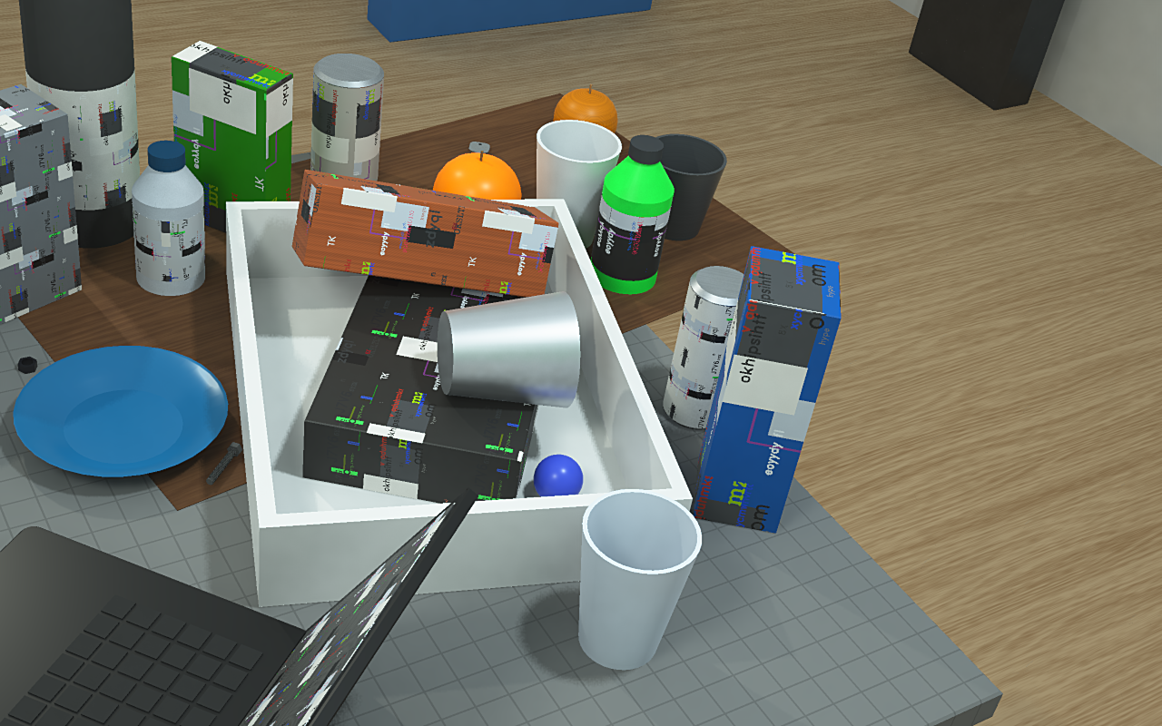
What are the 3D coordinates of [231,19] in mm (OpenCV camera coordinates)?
(-897, -881, 3764)

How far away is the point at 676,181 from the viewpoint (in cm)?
140.1

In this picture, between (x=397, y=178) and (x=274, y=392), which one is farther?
(x=397, y=178)

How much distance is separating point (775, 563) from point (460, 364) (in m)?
0.281

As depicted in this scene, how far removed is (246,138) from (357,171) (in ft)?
0.512

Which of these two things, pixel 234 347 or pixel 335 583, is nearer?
pixel 335 583

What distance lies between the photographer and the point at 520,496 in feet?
3.679

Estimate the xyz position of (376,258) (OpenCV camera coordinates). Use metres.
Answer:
(-0.164, -0.084, 1.179)

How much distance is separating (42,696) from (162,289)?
44.8 cm

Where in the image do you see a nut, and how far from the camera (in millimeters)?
[27,365], 1169 millimeters

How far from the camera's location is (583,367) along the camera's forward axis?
1255 millimetres

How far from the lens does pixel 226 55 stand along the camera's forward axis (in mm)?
1285

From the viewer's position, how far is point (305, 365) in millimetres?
1212

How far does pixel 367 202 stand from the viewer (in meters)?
1.164

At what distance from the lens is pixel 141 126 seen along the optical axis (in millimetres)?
3281

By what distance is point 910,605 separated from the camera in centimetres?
109.2

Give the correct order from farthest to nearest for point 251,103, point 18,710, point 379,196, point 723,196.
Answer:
point 723,196 > point 251,103 > point 379,196 > point 18,710

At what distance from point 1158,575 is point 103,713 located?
6.919 feet
